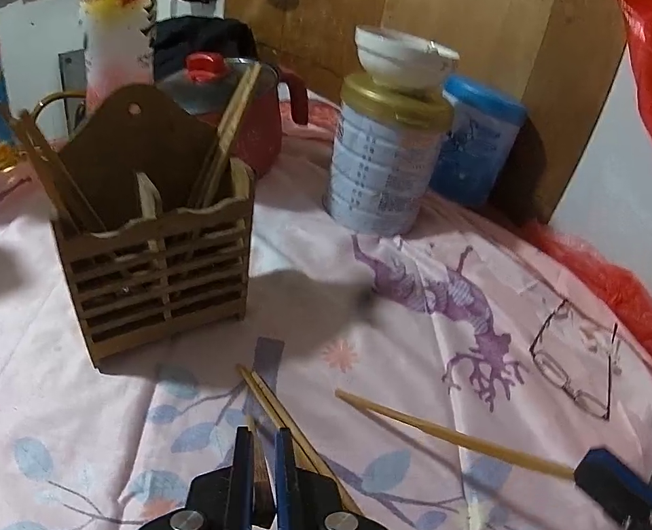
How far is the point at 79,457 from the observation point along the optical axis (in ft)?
0.76

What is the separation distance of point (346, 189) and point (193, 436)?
32.8 centimetres

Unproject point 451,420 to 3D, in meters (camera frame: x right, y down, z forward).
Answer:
(0.112, 0.128, 0.330)

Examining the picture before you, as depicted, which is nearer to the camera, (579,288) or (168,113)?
(168,113)

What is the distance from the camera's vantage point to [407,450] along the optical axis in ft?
0.98

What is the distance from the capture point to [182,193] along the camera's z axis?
0.32 meters

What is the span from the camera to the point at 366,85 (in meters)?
0.43

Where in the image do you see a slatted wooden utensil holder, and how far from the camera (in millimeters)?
(161, 274), 284 millimeters

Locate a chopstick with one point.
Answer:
(259,465)

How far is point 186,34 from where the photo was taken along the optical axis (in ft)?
2.95

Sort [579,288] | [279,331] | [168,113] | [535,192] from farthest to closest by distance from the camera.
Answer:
[535,192], [579,288], [279,331], [168,113]

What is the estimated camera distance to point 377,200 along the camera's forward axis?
481 mm

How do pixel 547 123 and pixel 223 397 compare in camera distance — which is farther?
pixel 547 123

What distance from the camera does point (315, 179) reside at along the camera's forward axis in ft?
1.86

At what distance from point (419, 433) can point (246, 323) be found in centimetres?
17.7

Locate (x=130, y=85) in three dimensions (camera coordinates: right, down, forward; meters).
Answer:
(-0.131, -0.133, 0.255)

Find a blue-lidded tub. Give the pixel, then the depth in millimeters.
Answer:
(480, 145), 550 millimeters

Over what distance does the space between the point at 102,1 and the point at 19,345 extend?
41.8 cm

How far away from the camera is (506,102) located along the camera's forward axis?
1.684 feet

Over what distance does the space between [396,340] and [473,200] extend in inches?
12.70

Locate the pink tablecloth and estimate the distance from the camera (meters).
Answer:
[5,403], 0.243 meters

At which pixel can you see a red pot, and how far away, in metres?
(262, 134), 0.476 metres
